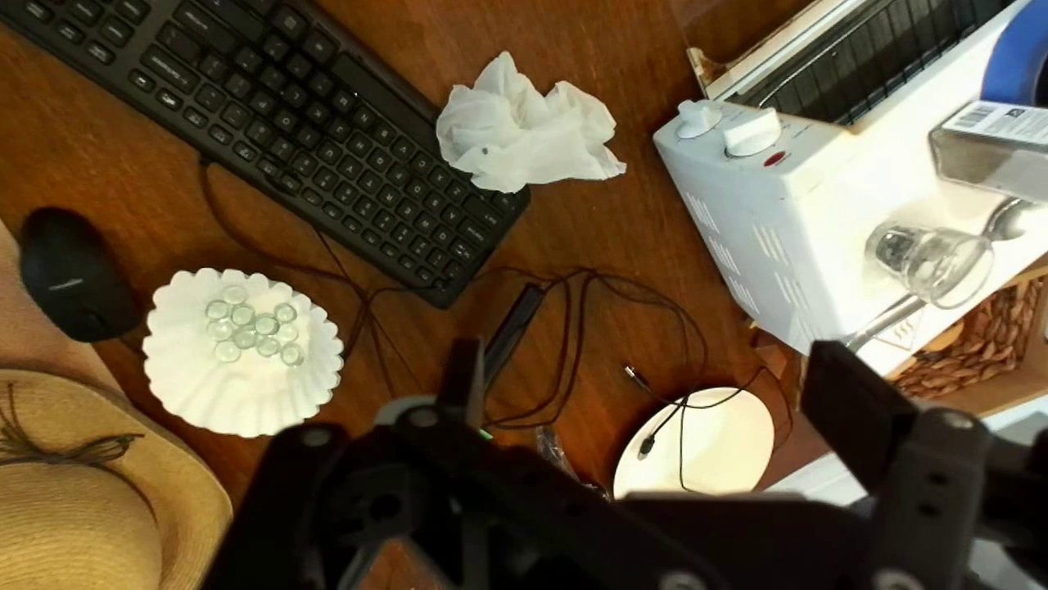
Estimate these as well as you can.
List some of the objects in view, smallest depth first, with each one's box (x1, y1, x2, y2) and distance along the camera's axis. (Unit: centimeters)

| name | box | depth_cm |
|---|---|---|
| clear drinking glass | [866, 221, 993, 309] | 39.0 |
| black computer mouse | [20, 208, 142, 342] | 43.7 |
| black keyboard | [0, 0, 530, 308] | 44.6 |
| straw hat | [0, 370, 232, 590] | 47.0 |
| clear glass bead | [222, 284, 248, 305] | 47.9 |
| crumpled white tissue | [436, 52, 626, 193] | 48.8 |
| clear glass bead | [206, 300, 232, 320] | 49.6 |
| clear glass bead | [230, 303, 255, 326] | 51.0 |
| clear glass bead | [206, 319, 236, 341] | 51.1 |
| clear glass bead | [232, 326, 259, 350] | 51.9 |
| clear glass bead | [215, 340, 242, 363] | 52.0 |
| clear glass bead | [254, 314, 280, 336] | 52.1 |
| white scalloped bowl | [142, 268, 344, 438] | 53.0 |
| clear glass bead | [280, 343, 305, 367] | 54.0 |
| white plate | [613, 388, 775, 499] | 75.8 |
| brown wicker basket | [894, 278, 1045, 399] | 78.5 |

